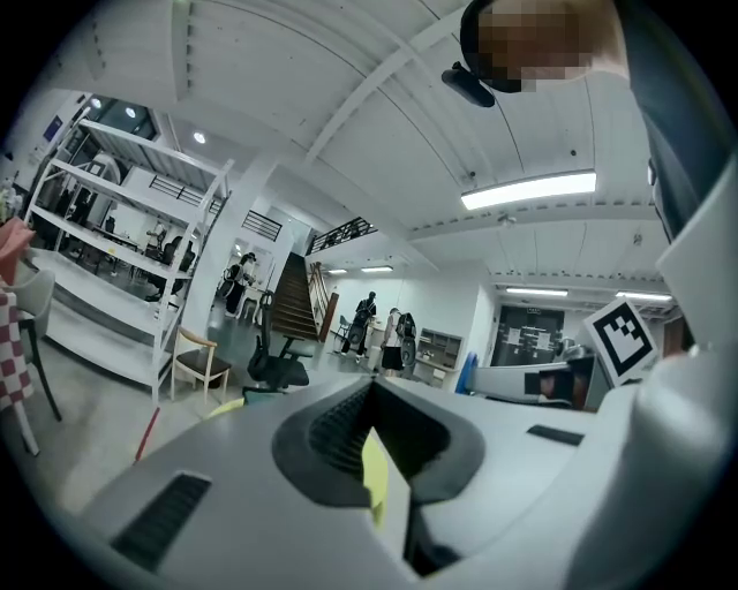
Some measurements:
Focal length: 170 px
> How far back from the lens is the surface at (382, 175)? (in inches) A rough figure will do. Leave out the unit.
73
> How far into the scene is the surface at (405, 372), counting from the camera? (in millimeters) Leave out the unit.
3156
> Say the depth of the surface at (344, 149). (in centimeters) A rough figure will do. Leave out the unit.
159
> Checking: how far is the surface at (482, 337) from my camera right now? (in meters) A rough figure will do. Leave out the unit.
3.29
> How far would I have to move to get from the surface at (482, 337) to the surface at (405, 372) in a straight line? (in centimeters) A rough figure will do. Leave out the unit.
185
